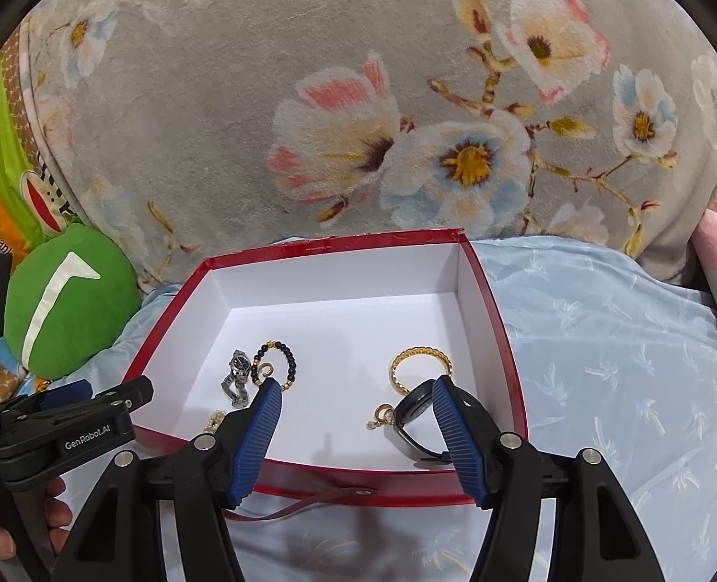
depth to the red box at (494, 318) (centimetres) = 20.9
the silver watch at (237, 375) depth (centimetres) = 30.1
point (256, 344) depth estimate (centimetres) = 34.4
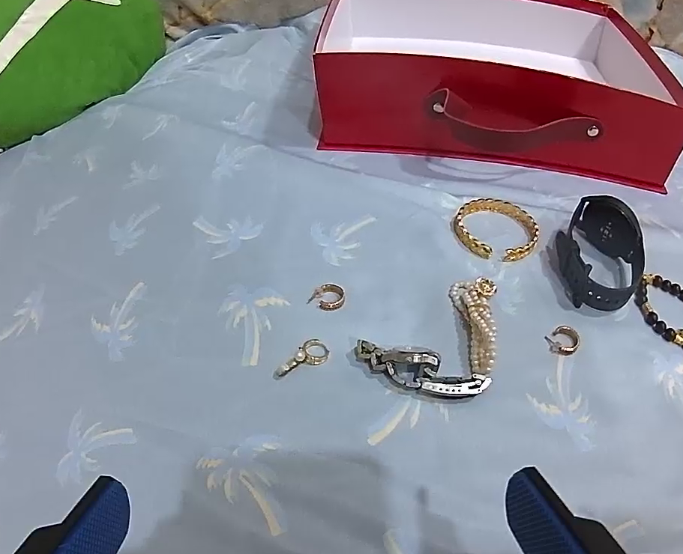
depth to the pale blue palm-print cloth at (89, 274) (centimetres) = 29.5
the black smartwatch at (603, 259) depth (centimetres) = 29.1
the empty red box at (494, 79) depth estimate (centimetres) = 31.2
